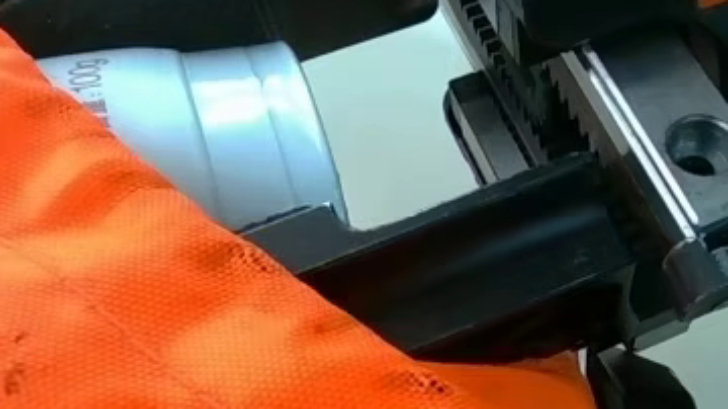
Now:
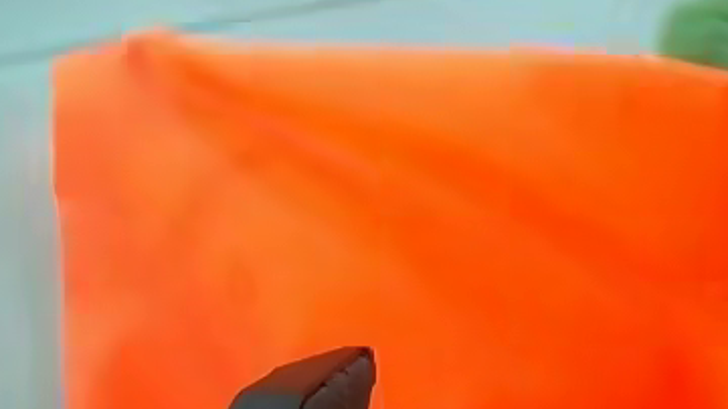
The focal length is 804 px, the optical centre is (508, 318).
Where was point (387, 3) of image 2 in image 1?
out of view
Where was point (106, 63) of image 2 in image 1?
out of view
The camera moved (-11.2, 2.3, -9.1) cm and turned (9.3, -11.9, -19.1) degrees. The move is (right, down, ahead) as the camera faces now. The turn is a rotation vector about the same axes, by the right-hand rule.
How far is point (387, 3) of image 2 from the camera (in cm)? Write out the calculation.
In image 1: out of view, so can't triangulate
Depth ~ 30.8 cm
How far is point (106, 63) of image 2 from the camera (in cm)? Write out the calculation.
In image 1: out of view, so can't triangulate
Depth ~ 19.5 cm
